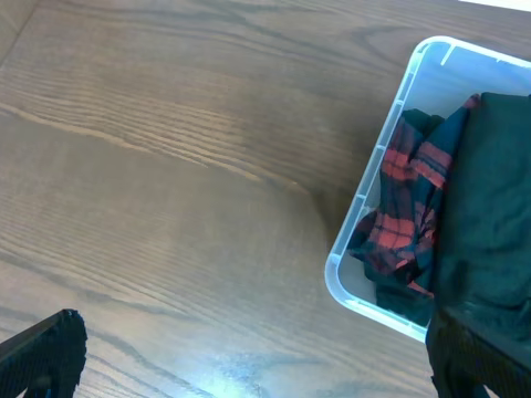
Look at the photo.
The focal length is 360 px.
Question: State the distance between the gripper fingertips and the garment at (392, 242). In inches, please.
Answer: 9.3 inches from the fingertips.

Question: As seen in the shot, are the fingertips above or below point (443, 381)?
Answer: In the shot, the fingertips are above point (443, 381).

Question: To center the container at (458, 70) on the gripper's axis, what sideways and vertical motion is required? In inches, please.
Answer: Shift 8.4 inches right and 1.2 inches up.

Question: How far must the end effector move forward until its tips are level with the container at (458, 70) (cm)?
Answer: The container at (458, 70) is 31.3 centimetres ahead.

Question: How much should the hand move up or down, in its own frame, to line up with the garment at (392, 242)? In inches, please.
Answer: Go 3.6 inches down.

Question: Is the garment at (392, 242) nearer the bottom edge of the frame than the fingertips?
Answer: No.

